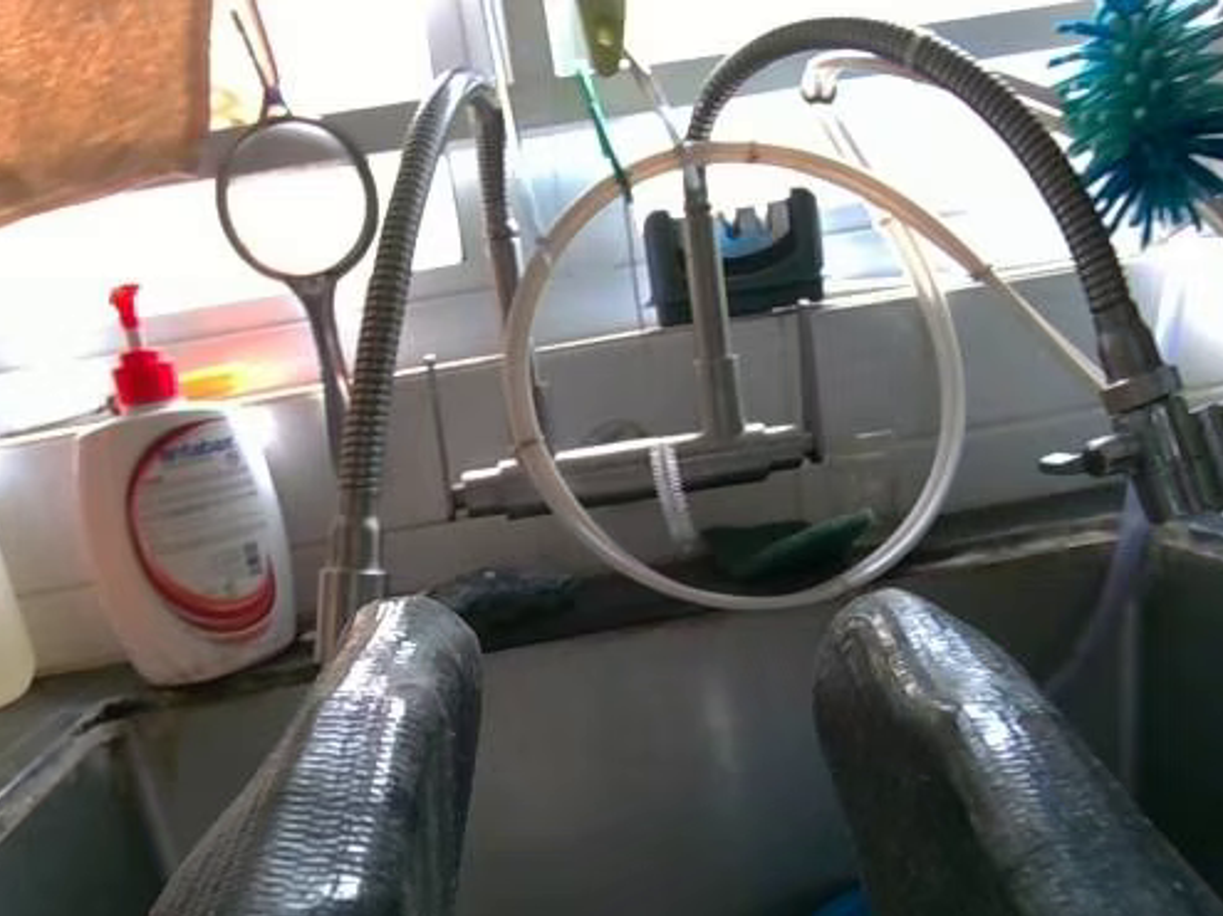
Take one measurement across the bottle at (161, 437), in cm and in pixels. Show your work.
Physical span ~ 18.3 cm
Endpoints: (126, 285), (217, 673)
Apparent span = sqrt((217 - 126)**2 + (673 - 285)**2) = 399 px
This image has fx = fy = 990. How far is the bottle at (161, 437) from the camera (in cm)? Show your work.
Distance = focal length * physical span / apparent span = 990 * 18.3 / 399 = 45.4 cm
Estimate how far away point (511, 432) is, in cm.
46.1
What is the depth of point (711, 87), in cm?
43.3
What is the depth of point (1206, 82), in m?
0.33
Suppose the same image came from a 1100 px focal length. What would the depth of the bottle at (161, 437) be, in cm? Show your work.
Distance = focal length * physical span / apparent span = 1100 * 18.3 / 399 = 50.5 cm
